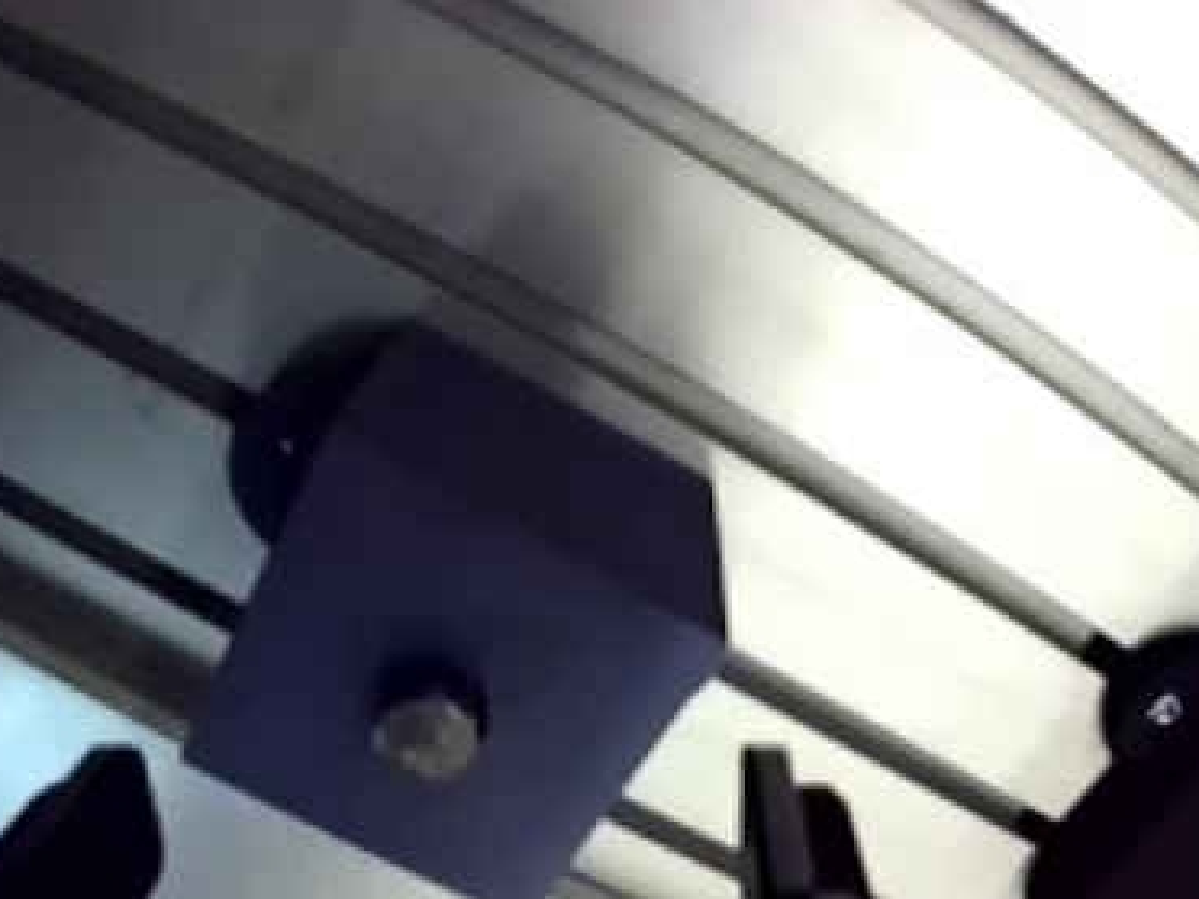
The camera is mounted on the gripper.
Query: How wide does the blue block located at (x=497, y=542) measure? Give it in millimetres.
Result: 73
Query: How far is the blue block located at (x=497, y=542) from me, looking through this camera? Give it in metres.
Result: 0.198
